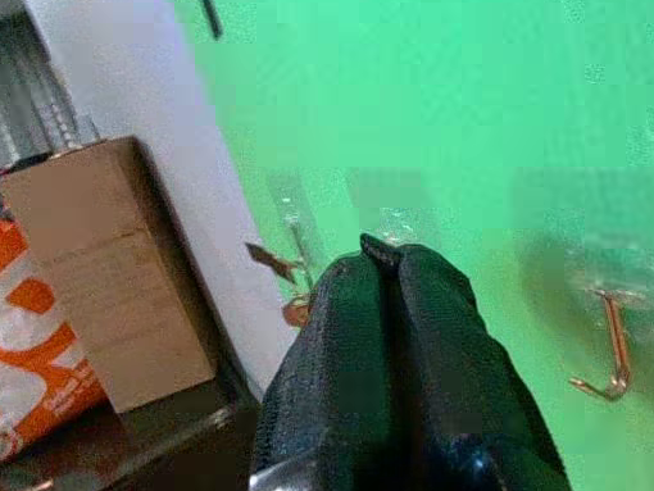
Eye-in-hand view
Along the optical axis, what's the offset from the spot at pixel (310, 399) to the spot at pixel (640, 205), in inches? 1.3 in.
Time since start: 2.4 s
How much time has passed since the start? 2.4 seconds have passed since the start.
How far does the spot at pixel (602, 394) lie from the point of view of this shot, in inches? 4.6 in.
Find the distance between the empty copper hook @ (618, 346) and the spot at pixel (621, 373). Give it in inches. 0.3 in.
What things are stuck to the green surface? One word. Hooks
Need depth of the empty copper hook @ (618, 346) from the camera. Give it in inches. 4.4 in.
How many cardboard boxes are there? There is one cardboard box.
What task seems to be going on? Handling something at wall hooks
